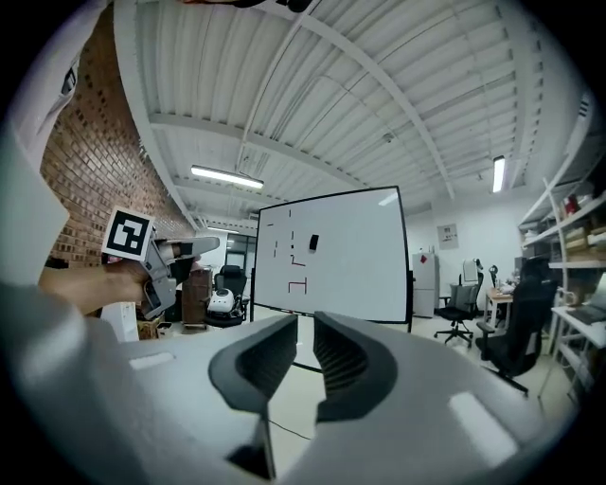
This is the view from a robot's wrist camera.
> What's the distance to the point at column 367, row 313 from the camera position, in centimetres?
Somewhere near 79.7 cm.
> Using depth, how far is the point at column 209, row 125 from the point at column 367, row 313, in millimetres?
Roughly 2640 mm in a straight line.
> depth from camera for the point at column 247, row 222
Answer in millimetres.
Maybe 4442 mm.
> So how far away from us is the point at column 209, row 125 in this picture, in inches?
Maybe 53.9 in.
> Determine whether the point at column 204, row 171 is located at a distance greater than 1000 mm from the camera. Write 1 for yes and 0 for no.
1
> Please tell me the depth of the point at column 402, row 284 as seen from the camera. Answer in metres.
It's 0.746 m away.
